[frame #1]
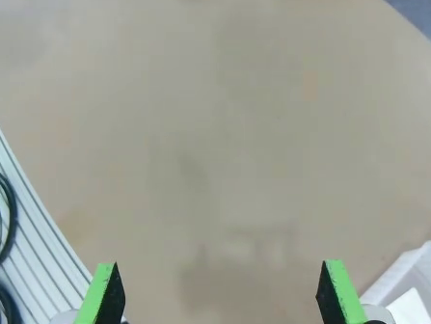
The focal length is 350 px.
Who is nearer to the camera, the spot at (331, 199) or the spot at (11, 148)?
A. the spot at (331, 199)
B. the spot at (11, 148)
A
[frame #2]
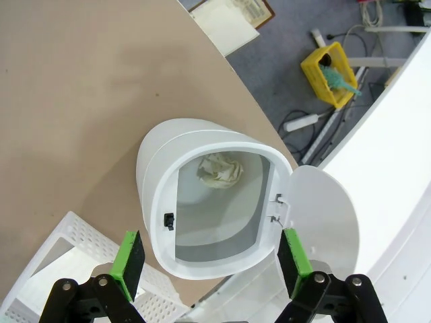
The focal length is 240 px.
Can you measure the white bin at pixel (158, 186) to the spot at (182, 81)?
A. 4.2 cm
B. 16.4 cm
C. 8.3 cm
B
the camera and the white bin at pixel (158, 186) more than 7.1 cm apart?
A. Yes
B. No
A
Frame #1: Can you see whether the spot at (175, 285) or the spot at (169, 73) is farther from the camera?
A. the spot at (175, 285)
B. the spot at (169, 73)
B
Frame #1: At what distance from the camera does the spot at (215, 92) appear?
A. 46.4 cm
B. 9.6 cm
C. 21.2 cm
A
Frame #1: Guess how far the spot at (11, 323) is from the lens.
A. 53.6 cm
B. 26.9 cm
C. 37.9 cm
A
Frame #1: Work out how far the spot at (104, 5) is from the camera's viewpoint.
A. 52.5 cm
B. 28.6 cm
A
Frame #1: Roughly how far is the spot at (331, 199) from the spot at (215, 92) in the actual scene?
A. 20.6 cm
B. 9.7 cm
A
